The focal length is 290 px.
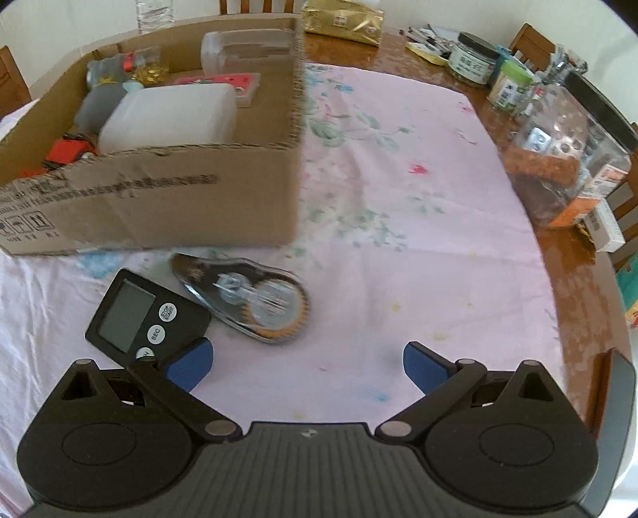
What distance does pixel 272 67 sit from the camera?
24.4cm

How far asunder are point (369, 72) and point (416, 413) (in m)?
0.38

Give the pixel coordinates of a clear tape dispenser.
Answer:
[247,300]

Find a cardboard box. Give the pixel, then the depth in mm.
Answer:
[167, 203], 128 mm

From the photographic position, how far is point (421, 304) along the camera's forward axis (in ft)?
0.56

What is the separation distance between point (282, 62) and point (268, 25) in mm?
51

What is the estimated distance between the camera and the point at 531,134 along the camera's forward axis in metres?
0.21

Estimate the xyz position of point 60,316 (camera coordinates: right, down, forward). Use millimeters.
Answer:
(-164, 29, 142)

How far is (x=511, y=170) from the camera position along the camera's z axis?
0.23 meters

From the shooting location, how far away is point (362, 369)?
151mm

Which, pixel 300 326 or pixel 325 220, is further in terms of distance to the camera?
pixel 325 220

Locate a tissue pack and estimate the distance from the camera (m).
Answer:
(342,20), 0.328 m

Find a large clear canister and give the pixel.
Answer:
(570, 159)

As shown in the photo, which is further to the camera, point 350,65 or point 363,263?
point 350,65

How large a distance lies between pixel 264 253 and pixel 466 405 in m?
0.14

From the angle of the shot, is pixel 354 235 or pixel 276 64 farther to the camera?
pixel 276 64

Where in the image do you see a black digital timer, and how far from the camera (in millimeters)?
[144, 316], 144 millimeters

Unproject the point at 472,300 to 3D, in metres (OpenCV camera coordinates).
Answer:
(0.108, 0.018, 0.175)

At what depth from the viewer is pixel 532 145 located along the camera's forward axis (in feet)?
0.71

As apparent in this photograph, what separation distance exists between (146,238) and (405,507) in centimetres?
17.1

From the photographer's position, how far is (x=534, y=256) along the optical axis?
19.8cm

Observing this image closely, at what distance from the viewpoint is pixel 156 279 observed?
163mm
